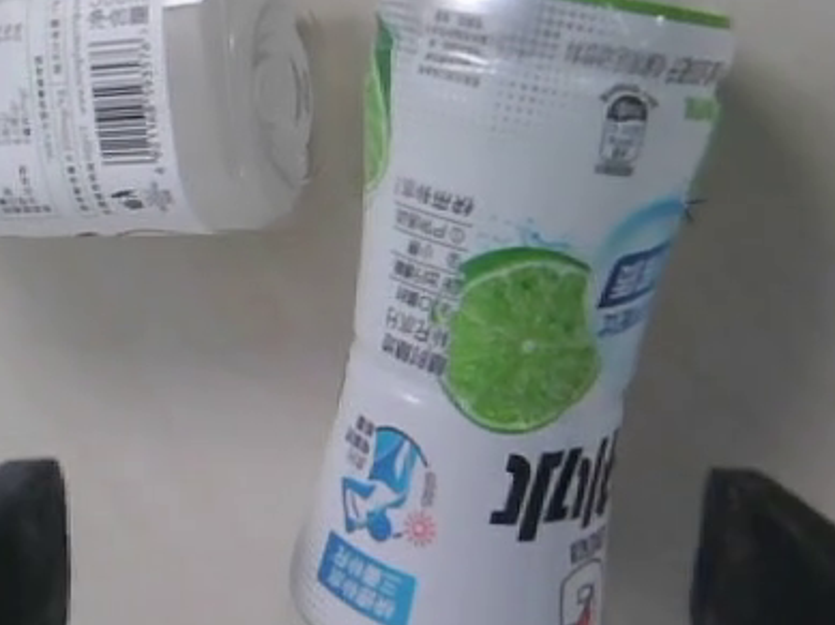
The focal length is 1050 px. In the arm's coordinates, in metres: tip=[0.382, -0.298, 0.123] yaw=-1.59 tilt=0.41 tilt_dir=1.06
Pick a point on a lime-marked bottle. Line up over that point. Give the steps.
Lime-marked bottle: at (526, 351)
Going straight down, the gripper lands at: (547, 362)
Error right in the picture ≈ -0.004 m
Error up in the picture ≈ 0.003 m
Picture right, in the arm's axes = (cos(yaw), sin(yaw)) = (cos(-1.59), sin(-1.59)) = (-0.019, -1.000)
Picture up, in the arm's axes = (-sin(yaw), cos(yaw)) = (1.000, -0.019)
Move = error right × picture right + error up × picture up = -0.004 × (-0.019, -1.000) + 0.003 × (1.000, -0.019) = (0.003, 0.004) m
Goal = tip + move = (0.382, -0.298) + (0.003, 0.004) = (0.385, -0.294) m
Distance to move = √(0.003² + 0.004²) = 0.005 m
Lined up to begin with (within 0.02 m)? 0.005 < 0.02, so yes
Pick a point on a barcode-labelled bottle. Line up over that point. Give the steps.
Barcode-labelled bottle: at (24, 93)
Going straight down, the gripper lands at: (547, 362)
Error right in the picture ≈ -0.112 m
Error up in the picture ≈ 0.048 m
Picture right, in the arm's axes = (cos(yaw), sin(yaw)) = (cos(-1.59), sin(-1.59)) = (-0.019, -1.000)
Picture up, in the arm's axes = (-sin(yaw), cos(yaw)) = (1.000, -0.019)
Move = error right × picture right + error up × picture up = -0.112 × (-0.019, -1.000) + 0.048 × (1.000, -0.019) = (0.050, 0.111) m
Goal = tip + move = (0.382, -0.298) + (0.050, 0.111) = (0.432, -0.187) m
Distance to move = √(0.050² + 0.111²) = 0.122 m
Lined up to begin with (within 0.02 m)? 0.122 ≥ 0.02, so no
